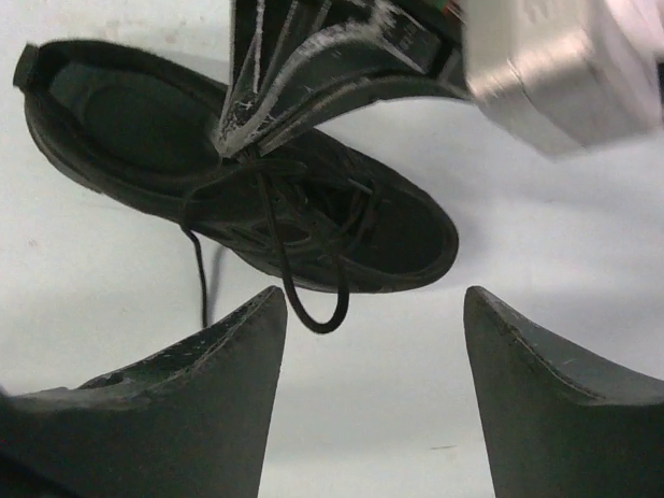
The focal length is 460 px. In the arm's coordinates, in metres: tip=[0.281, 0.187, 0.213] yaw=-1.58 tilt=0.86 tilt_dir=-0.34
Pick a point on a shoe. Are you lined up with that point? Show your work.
Shoe: pixel (366, 230)
Where the gripper would land if it went straight down: (293, 252)
Gap right in the picture ≈ 0.044 m
Gap up in the picture ≈ 0.012 m
Picture right, in the arm's axes = (cos(yaw), sin(yaw)) = (cos(-1.58), sin(-1.58)) = (-0.009, -1.000)
Picture up, in the arm's axes = (-sin(yaw), cos(yaw)) = (1.000, -0.009)
Move = gap right × picture right + gap up × picture up = 0.044 × (-0.009, -1.000) + 0.012 × (1.000, -0.009) = (0.012, -0.044) m
Target = tip + move = (0.281, 0.187) + (0.012, -0.044) = (0.293, 0.143) m
Length of the move = √(0.012² + (-0.044)²) = 0.046 m
Lined up (within 0.02 m)? 0.046 ≥ 0.02, so no
